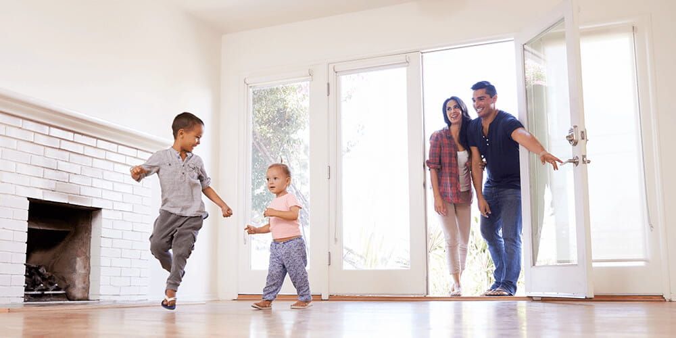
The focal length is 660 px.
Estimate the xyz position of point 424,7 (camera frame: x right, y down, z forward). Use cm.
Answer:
(71, -131, 534)

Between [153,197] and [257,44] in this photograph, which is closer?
[153,197]

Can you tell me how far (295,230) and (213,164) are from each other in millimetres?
2404

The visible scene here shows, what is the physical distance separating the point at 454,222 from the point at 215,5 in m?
2.64

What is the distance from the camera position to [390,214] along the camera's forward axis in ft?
17.5

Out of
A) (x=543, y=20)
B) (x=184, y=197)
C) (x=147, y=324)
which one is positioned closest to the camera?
(x=147, y=324)

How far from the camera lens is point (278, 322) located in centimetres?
227

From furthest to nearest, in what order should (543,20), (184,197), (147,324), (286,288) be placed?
(286,288) > (543,20) > (184,197) > (147,324)

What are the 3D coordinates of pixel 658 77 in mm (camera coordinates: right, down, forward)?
(2226, -636, 4559)

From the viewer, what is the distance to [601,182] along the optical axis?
4.59 meters

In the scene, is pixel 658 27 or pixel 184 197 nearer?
pixel 184 197

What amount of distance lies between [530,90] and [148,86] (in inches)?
110

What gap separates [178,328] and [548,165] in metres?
2.95

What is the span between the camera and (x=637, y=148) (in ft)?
15.0

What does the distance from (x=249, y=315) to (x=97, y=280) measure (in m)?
1.91

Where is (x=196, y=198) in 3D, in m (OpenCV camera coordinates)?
(-0.80, 0.17, 3.73)

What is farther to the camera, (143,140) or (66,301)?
(143,140)

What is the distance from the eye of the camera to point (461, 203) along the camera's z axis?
5.27 meters

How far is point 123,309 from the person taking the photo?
3734 millimetres

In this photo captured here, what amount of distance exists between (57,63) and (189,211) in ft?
4.50

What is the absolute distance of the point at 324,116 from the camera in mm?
5590

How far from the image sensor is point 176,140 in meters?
3.74

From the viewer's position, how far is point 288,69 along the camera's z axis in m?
5.76
